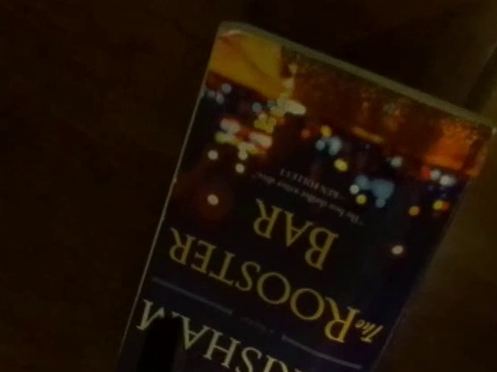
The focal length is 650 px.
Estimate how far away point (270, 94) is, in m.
0.238
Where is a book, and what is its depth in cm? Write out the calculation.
Location: (329, 165)
Endpoints: (165, 205), (405, 305)
Size in pixels = √((405 − 165)² + (305 − 205)²) = 260 px
Actual size ≈ 10.1 cm
Depth = focal length × actual size ÷ size in pixels = 650 × 10.1 ÷ 260 = 25.2 cm
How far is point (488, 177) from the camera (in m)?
0.261
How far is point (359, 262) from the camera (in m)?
0.248
